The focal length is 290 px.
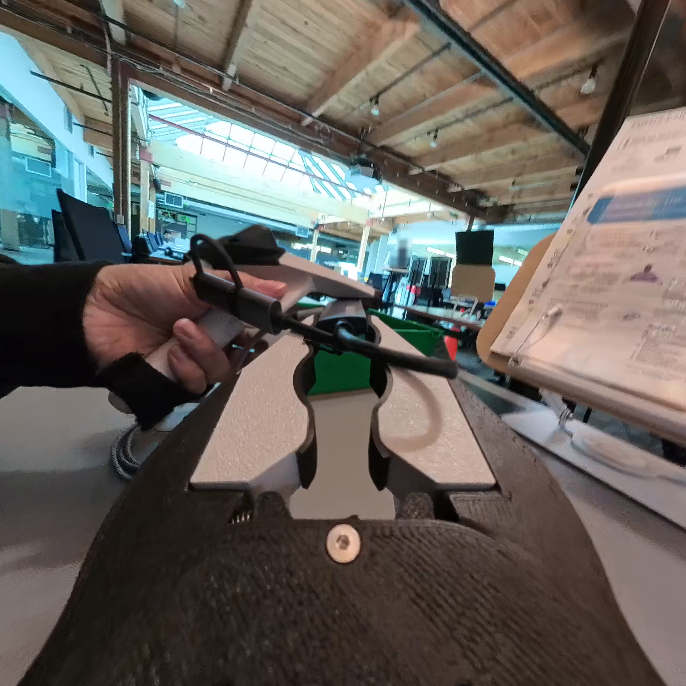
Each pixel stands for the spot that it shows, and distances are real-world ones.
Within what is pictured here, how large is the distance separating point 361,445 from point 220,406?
0.251 meters

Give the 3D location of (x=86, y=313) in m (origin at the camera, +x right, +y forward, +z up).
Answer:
(-0.151, 0.169, 0.017)

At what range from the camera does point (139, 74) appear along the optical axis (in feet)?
12.428

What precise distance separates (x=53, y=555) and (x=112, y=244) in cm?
146.3

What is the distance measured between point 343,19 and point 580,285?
422.5cm

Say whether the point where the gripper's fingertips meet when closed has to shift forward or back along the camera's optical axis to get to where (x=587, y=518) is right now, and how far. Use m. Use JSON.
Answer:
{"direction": "forward", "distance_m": 0.106}

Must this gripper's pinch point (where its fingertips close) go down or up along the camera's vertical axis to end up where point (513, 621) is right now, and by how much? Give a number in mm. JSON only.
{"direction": "down", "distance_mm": 55}

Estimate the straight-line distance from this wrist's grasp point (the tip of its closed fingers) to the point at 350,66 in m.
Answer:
4.764

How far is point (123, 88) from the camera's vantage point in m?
3.694

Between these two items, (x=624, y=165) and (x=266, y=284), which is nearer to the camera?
(x=266, y=284)

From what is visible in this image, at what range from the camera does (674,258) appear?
0.314 m

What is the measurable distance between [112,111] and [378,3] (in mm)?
3491

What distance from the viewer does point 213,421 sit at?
0.077 meters

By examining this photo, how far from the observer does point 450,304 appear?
15.612ft

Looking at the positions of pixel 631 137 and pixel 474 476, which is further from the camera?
pixel 631 137

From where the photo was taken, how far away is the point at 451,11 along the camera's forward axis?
8.880 ft

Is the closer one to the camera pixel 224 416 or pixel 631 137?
pixel 224 416

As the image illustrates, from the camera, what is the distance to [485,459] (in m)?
0.068

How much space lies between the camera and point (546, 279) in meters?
0.397

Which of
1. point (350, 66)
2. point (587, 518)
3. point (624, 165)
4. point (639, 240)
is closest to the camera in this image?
point (587, 518)

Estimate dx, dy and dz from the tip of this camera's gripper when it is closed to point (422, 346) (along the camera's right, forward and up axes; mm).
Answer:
(139, 352, -20)

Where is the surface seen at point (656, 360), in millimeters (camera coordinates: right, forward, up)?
(307, 281, -17)

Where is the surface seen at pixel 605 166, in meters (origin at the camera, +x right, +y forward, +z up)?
(0.391, 0.428, 0.263)

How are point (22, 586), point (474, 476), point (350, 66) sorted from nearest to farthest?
1. point (474, 476)
2. point (22, 586)
3. point (350, 66)

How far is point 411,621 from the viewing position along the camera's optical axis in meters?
0.041

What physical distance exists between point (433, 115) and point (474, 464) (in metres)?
5.224

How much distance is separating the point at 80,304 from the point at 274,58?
515.8cm
